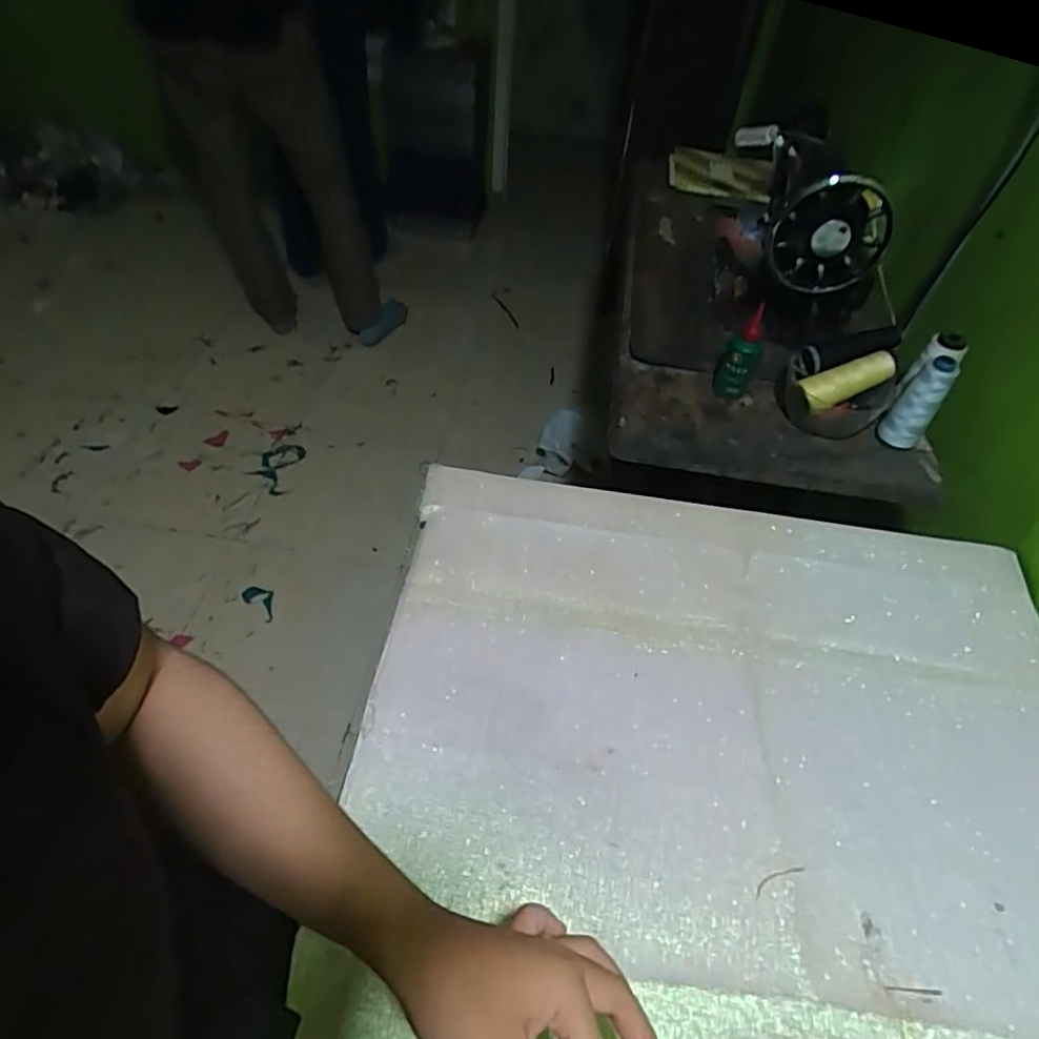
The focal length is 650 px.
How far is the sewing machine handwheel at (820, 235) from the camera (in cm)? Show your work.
Endpoints: (767, 234), (892, 234)
Physical span ~ 14.6 cm
Span in pixels = 892 - 767 = 125 px
Depth = focal length * physical span / span in pixels = 650 * 14.6 / 125 = 75.9 cm
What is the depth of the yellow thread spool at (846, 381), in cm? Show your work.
Endpoints: (805, 399), (896, 365)
Physical span ~ 11.2 cm
Span in pixels = sqrt((896 - 805)**2 + (399 - 365)**2) = 97 px
Depth = focal length * physical span / span in pixels = 650 * 11.2 / 97 = 75.1 cm
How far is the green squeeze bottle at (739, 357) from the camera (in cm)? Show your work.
Endpoints: (764, 302), (722, 398)
Physical span ~ 12.7 cm
Span in pixels = sqrt((764 - 722)**2 + (398 - 302)**2) = 105 px
Depth = focal length * physical span / span in pixels = 650 * 12.7 / 105 = 78.6 cm
